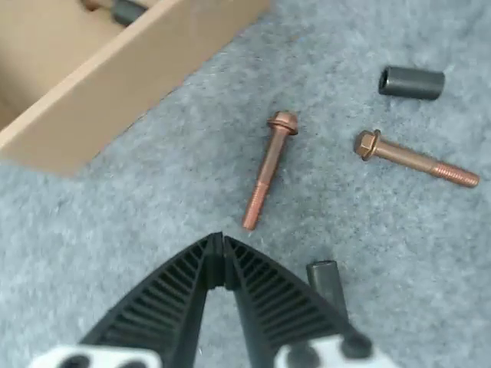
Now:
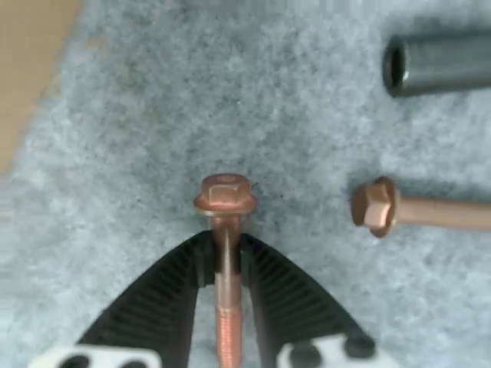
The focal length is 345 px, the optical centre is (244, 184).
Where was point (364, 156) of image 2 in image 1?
[365, 124]
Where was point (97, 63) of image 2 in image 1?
[240, 54]
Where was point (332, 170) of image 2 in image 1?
[346, 127]
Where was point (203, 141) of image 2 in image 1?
[281, 99]
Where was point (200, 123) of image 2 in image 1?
[282, 90]
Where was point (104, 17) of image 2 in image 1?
[251, 36]
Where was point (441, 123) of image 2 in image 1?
[406, 116]
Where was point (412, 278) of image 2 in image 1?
[384, 201]
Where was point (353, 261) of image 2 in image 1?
[350, 182]
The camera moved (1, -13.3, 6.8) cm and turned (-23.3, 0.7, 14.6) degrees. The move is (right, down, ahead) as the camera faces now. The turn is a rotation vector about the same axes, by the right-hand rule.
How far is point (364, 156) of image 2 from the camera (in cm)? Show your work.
Same point in image 1: (365, 124)
Lens distortion: small
Without the rotation = (365, 124) rotated by (23.3, -0.7, -14.6) degrees = (341, -76)
Shift in y = -76 - 156 = -232 px
Pixels from centre = -76 - 184 = -260 px
Depth = (focal length * move down - pixels from centre * move ahead) / shift = (345 * (-13.3) - (-260) * 6.8) / (-232) = (-4588.5 - (-1768)) / (-232) = -2820.5 / (-232) = 12.2 cm
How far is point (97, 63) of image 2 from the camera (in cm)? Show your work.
Same point in image 1: (240, 54)
Lens distortion: small
Without the rotation = (240, 54) rotated by (23.3, -0.7, -14.6) degrees = (170, -139)
Shift in y = -139 - 63 = -202 px
Pixels from centre = -139 - 184 = -323 px
Depth = (focal length * move down - pixels from centre * move ahead) / shift = (345 * (-13.3) - (-323) * 6.8) / (-202) = (-4588.5 - (-2196.4)) / (-202) = -2392.1 / (-202) = 11.8 cm
